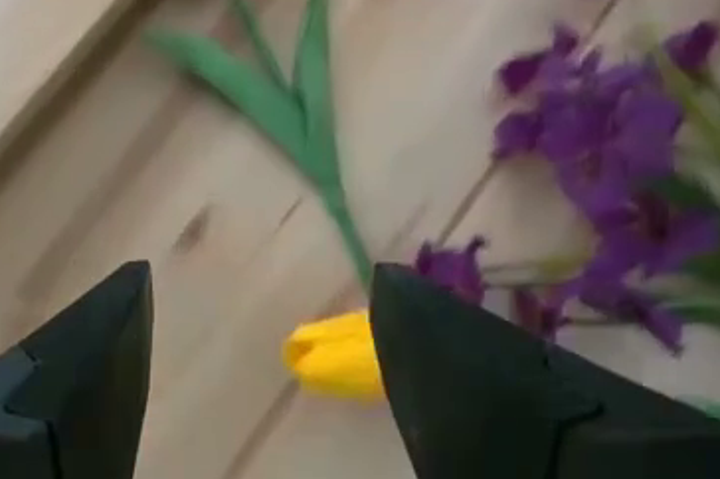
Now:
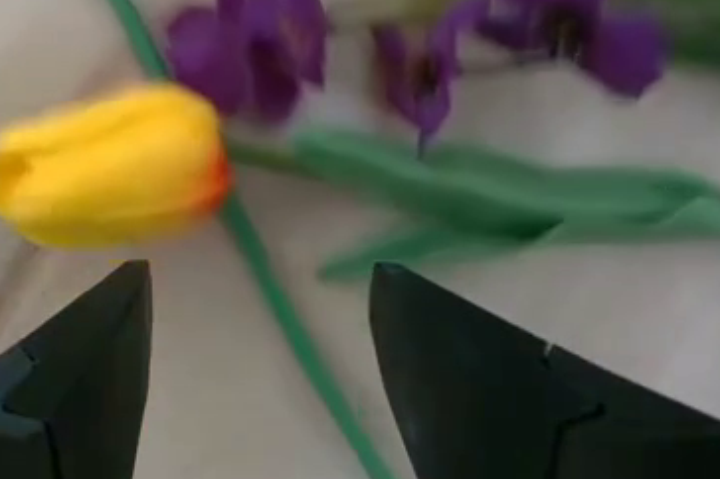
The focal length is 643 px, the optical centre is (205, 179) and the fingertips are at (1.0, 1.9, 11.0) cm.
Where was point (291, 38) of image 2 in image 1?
[462, 292]
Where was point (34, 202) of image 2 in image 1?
[314, 368]
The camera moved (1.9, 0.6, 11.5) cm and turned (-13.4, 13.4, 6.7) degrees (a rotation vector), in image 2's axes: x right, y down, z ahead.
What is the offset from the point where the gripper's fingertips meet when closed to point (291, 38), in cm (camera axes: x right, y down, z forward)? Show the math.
In image 1: (462, 292)
Lens distortion: small
Corrected for the turn = (462, 292) rotated by (13.4, -13.4, -6.7) degrees = (300, 118)
Shift in y = 118 - 38 = 80 px
Pixels from centre = 118 - 179 = -61 px
Depth = (focal length * move down - pixels from centre * move ahead) / shift = (643 * 0.6 - (-61) * 11.5) / 80 = (385.8 - (-701.5)) / 80 = 1087.3 / 80 = 13.6 cm
Right of the camera = (x - centre x) * depth / focal length = (291 - 205) * 13.6 / 643 = 1.8 cm
Down from the camera = (y - centre y) * depth / focal length = (38 - 179) * 13.6 / 643 = -3.0 cm
Offset = (right, down, depth) - fingertips = (1.8, -3.0, 13.6) - (1.0, 1.9, 11.0) = (0.8, -4.9, 2.6) cm
Would the fingertips close on that exact spot? no
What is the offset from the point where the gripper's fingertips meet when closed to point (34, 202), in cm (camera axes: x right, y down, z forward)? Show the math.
In image 1: (314, 368)
Lens distortion: small
Corrected for the turn = (314, 368) rotated by (13.4, -13.4, -6.7) degrees = (173, 206)
Shift in x = 173 - 34 = 139 px
Pixels from centre = 173 - 205 = -32 px
Depth = (focal length * move right - pixels from centre * move ahead) / shift = (643 * 1.9 - (-32) * 11.5) / 139 = (1221.7 - (-368)) / 139 = 1589.7 / 139 = 11.4 cm
Right of the camera = (x - centre x) * depth / focal length = (34 - 205) * 11.4 / 643 = -3.0 cm
Down from the camera = (y - centre y) * depth / focal length = (202 - 179) * 11.4 / 643 = 0.4 cm
Offset = (right, down, depth) - fingertips = (-3.0, 0.4, 11.4) - (1.0, 1.9, 11.0) = (-4.0, -1.5, 0.4) cm
Would the fingertips close on that exact spot? maybe
